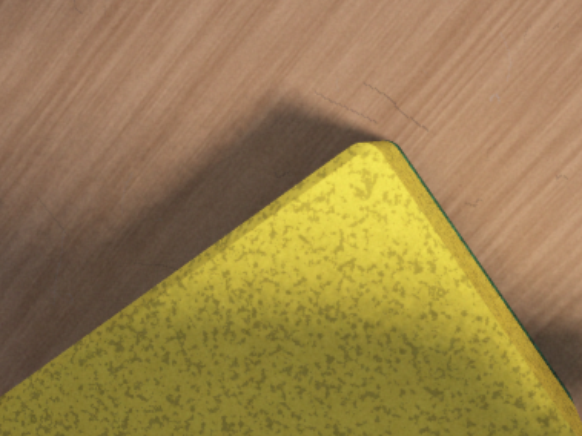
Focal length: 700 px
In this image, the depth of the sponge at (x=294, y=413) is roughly 4.9 inches.
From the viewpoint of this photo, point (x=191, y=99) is 6.4 inches away.
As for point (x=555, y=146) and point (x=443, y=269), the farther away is point (x=555, y=146).
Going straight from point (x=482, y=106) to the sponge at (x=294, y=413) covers 3.0 inches.
